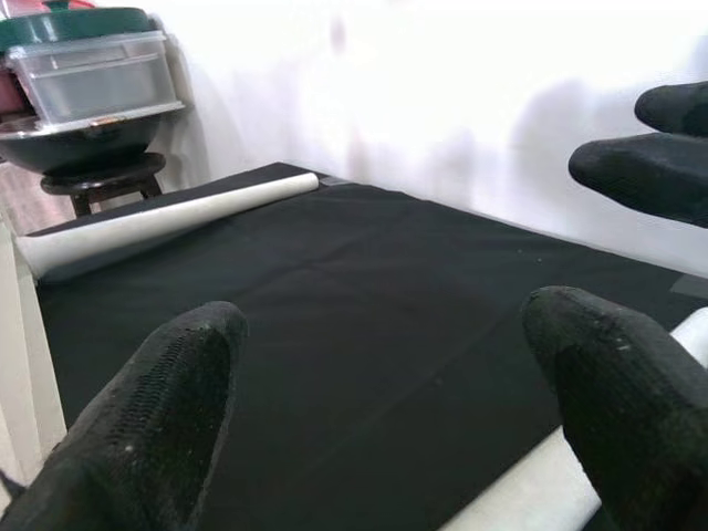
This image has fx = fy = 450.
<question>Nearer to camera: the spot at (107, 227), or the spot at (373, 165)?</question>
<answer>The spot at (107, 227)</answer>
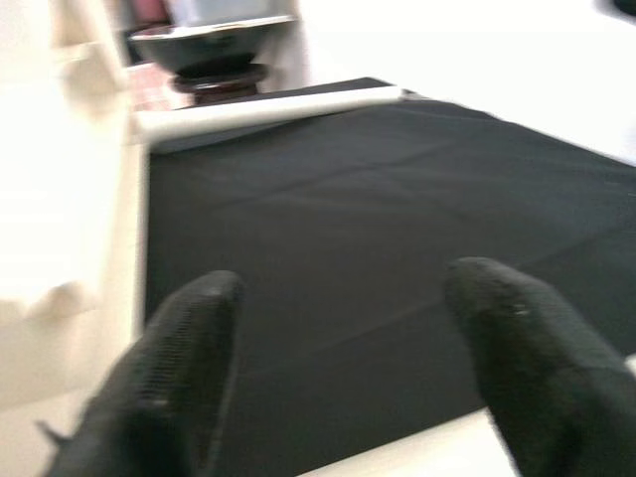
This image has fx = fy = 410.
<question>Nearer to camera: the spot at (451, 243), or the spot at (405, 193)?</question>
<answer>The spot at (451, 243)</answer>
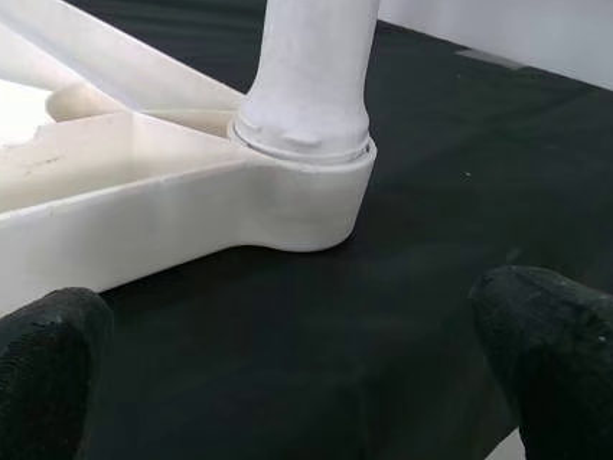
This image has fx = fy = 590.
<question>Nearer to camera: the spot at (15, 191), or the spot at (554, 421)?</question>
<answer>The spot at (554, 421)</answer>
